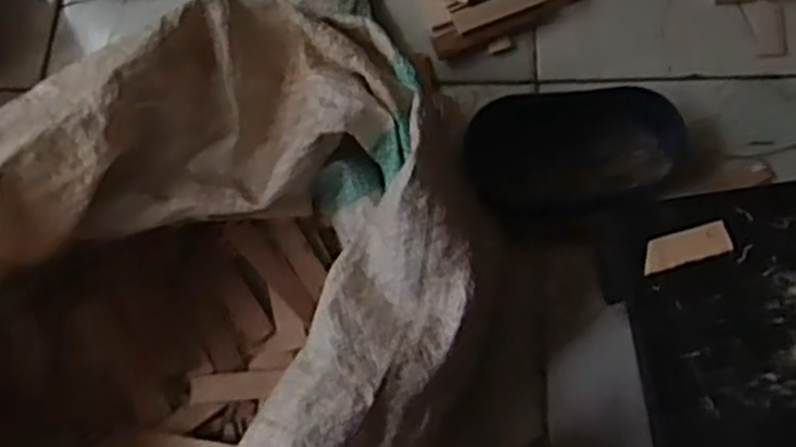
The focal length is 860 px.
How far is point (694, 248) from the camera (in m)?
0.487
